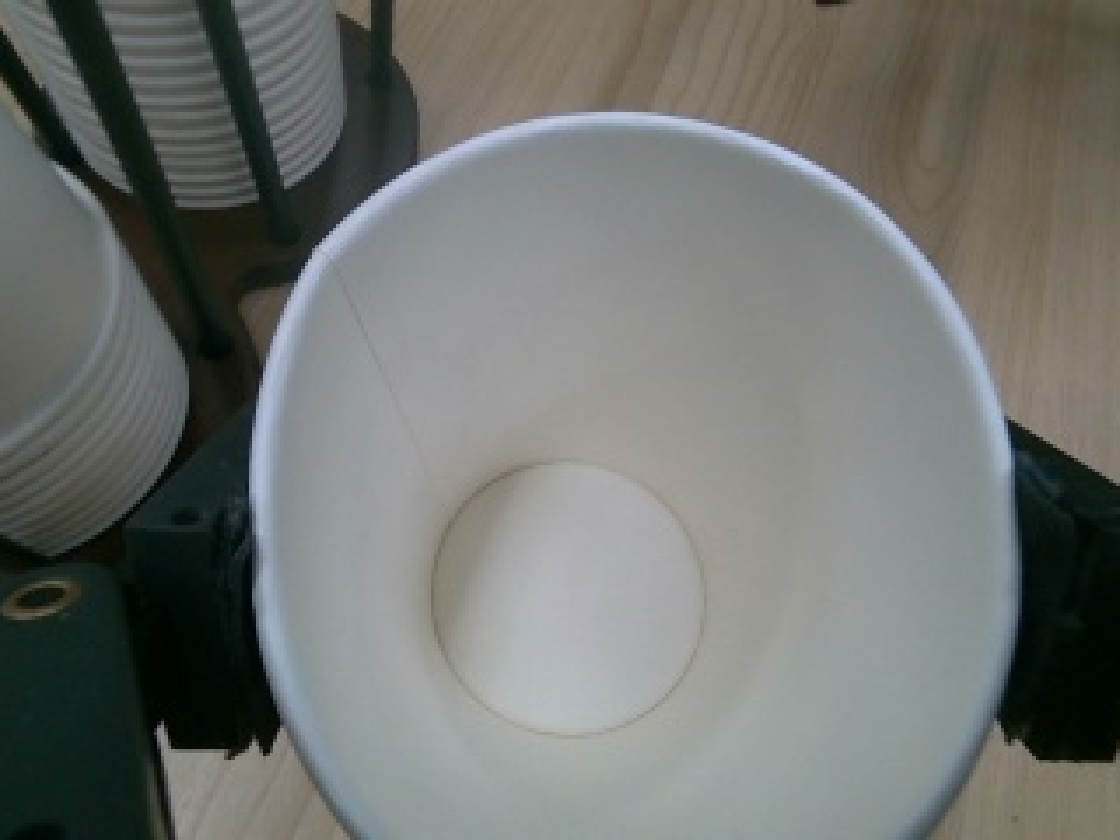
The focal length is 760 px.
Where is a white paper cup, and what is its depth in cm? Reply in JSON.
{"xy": [635, 463], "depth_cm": 12.8}
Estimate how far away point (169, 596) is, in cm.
6.3
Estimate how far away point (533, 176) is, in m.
0.080
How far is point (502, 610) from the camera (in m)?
0.130
